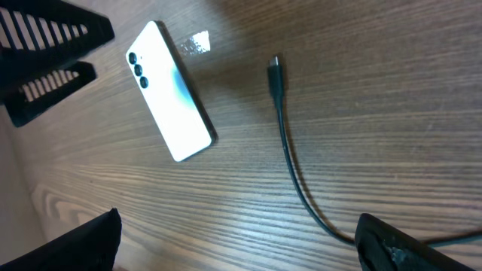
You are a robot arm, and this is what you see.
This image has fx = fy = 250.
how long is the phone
14.8 centimetres

